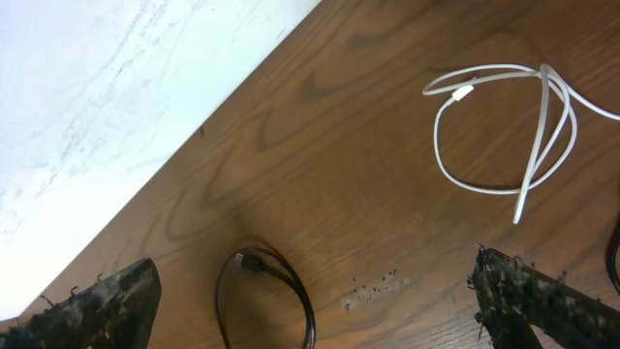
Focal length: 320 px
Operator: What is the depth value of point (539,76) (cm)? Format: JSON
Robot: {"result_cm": 25}
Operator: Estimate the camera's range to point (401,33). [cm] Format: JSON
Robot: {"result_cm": 31}
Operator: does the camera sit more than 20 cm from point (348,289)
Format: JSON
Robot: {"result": true}
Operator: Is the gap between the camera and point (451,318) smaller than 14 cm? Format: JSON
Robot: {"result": false}
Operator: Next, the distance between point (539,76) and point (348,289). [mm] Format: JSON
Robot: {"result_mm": 259}
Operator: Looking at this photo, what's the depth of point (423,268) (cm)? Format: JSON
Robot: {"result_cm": 29}
